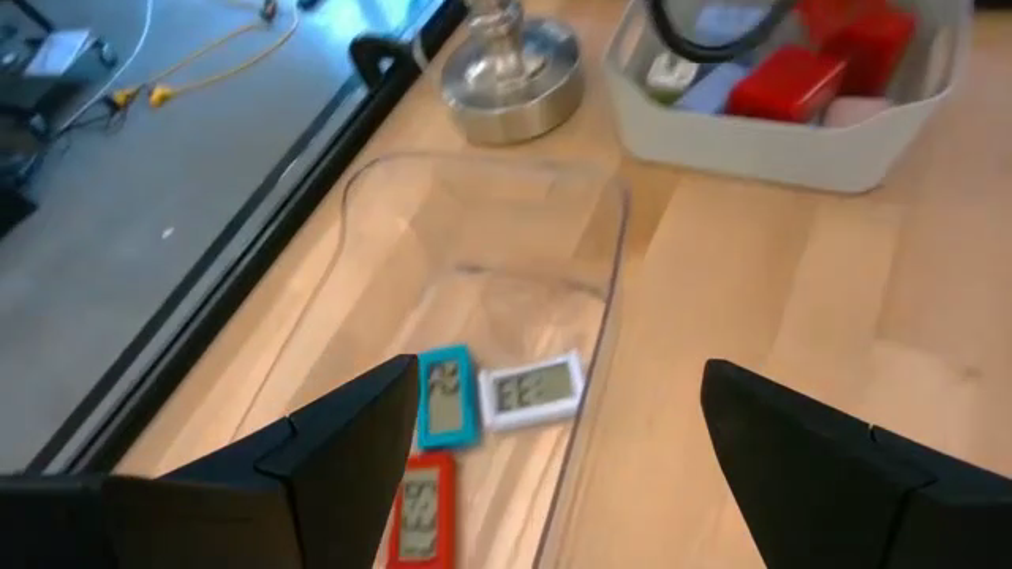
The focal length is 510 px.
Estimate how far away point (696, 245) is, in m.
0.347
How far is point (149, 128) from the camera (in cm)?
227.3
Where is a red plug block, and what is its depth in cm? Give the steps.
Pixel: (788, 89)
Edges: (747, 78), (837, 90)
Span in the image = √((837 - 747)² + (90 - 78)²) = 91 px
Real span ≈ 5.7 cm
Distance = focal length × real span / span in the image = 510 × 5.7 / 91 = 31.9 cm
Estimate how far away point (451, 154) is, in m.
0.453
